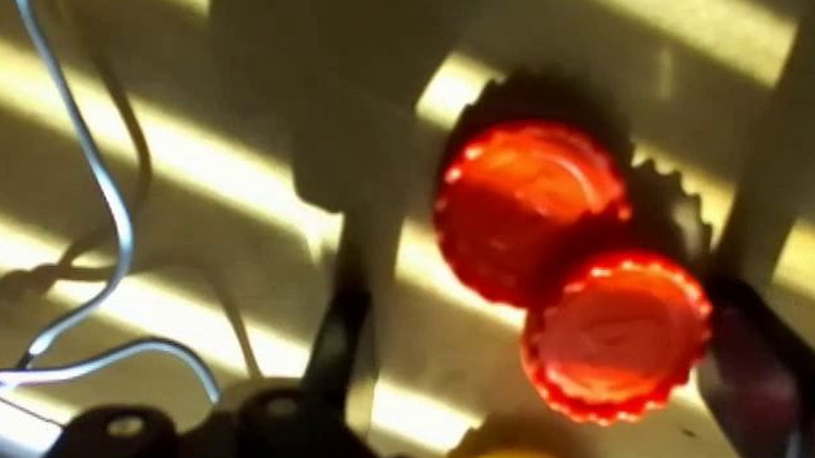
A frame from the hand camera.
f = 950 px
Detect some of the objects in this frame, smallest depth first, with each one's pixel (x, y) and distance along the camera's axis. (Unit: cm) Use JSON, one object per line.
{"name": "red bottle cap", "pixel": [521, 203], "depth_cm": 15.1}
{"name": "red bottle cap", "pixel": [624, 330], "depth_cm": 15.4}

